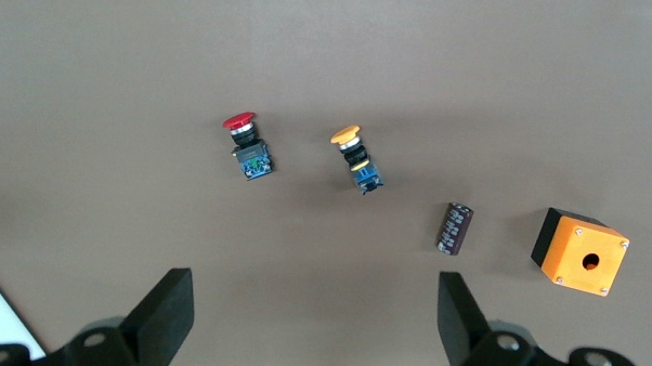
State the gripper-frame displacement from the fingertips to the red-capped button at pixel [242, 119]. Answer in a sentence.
The arm brings its fingertips to the red-capped button at pixel [242, 119] by translating the gripper 111 mm left, 32 mm up and 341 mm forward.
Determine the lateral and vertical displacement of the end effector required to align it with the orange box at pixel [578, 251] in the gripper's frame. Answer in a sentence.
It's 291 mm right and 124 mm down in the gripper's frame.
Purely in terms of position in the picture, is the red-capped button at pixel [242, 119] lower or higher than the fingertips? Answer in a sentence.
The red-capped button at pixel [242, 119] is higher in the picture.
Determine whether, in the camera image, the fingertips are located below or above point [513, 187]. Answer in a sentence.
The fingertips appear below point [513, 187] in the camera image.
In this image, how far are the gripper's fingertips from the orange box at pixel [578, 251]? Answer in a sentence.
The orange box at pixel [578, 251] lies roughly 448 mm from the fingertips.
